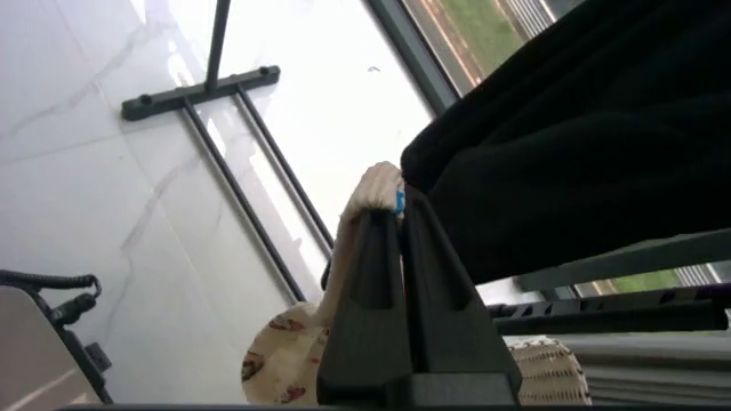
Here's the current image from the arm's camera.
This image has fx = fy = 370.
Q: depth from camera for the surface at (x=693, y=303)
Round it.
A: Its depth is about 0.33 m.
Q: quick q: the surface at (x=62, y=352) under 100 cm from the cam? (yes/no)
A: yes
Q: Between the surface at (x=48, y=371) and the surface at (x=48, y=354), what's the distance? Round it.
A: ~0.02 m
